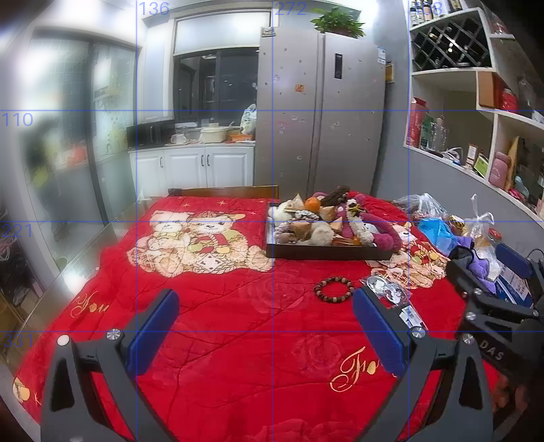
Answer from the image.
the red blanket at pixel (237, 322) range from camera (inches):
12
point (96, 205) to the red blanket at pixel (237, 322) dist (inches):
91
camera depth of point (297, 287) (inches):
15
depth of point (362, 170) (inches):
55
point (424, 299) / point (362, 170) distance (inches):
50
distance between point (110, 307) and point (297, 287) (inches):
14
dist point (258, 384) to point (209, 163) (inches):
73
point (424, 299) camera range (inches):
13
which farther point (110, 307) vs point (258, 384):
point (110, 307)
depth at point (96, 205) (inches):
67
